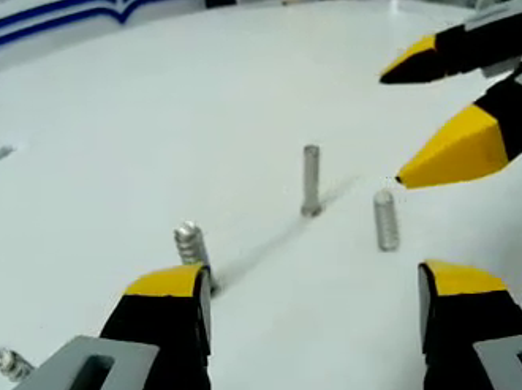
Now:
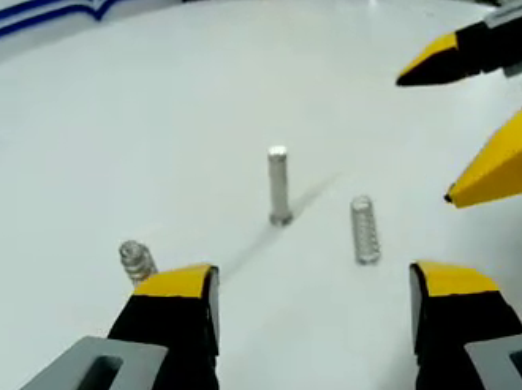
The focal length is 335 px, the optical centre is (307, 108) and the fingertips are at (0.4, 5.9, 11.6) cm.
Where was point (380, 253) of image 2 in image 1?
[400, 243]
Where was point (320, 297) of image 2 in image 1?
[345, 280]
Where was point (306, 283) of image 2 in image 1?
[332, 268]
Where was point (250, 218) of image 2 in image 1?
[281, 210]
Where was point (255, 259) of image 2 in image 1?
[283, 249]
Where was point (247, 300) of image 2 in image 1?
[274, 288]
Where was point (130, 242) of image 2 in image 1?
[183, 222]
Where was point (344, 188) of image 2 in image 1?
[368, 183]
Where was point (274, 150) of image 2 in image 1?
[308, 145]
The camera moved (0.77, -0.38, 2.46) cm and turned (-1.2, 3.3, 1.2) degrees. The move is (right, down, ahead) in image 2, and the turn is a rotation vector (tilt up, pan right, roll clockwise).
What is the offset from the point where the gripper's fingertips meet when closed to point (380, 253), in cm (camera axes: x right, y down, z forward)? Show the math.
In image 1: (400, 243)
Lens distortion: large, but it mostly cancels out here
Corrected for the turn = (400, 243) rotated by (1.2, -3.3, -1.2) degrees = (382, 231)
Disparity in y = 231 - 253 = -22 px
Pixels from centre = 231 - 108 = 123 px
Depth = (focal length × move down - pixels from centre × move ahead) / disparity = (335 × (-0.38) - 123 × 2.46) / (-22) = (-127.3 - 302.58) / (-22) = -429.88 / (-22) = 19.5 cm
Right of the camera ≈ 4.6 cm
Down from the camera ≈ 9.1 cm
From the fingertips = (right, down, depth) - fingertips = (4.6, 9.1, 19.5) - (0.4, 5.9, 11.6) = (4.2, 3.2, 7.9) cm
Would closing now pinch that exact spot? no
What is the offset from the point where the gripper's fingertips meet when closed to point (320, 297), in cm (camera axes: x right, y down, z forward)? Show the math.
In image 1: (345, 280)
Lens distortion: too large to triangulate
Depth ≈ 17.0 cm
Right of the camera ≈ 0.7 cm
Down from the camera ≈ 10.8 cm
From the fingertips = (right, down, depth) - fingertips = (0.7, 10.8, 17.0) - (0.4, 5.9, 11.6) = (0.3, 4.9, 5.4) cm
Would closing now pinch that exact spot? no
